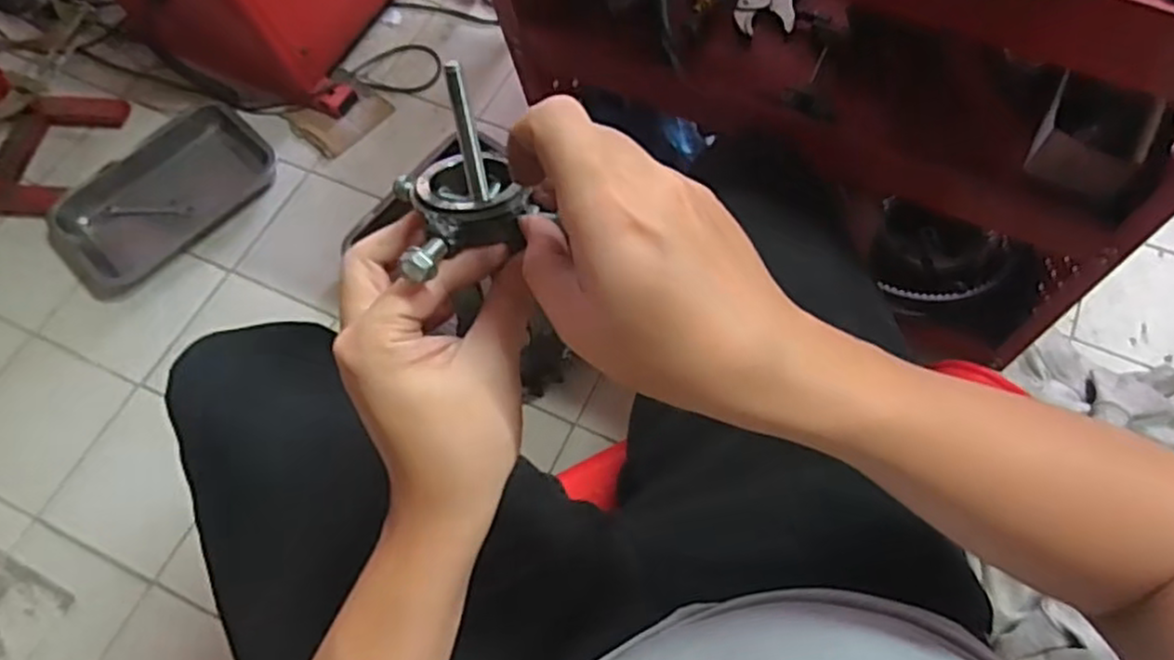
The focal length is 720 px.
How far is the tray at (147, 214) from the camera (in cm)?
111.6
